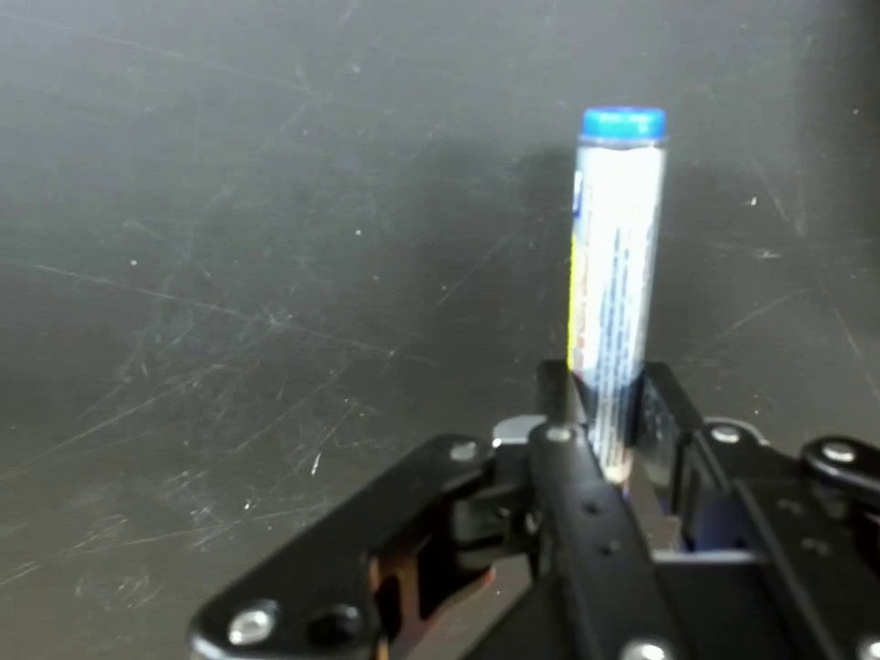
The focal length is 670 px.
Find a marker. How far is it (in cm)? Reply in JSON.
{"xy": [623, 131], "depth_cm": 13.8}
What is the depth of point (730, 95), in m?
0.177
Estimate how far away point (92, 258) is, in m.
0.191
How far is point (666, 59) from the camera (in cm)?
17.2
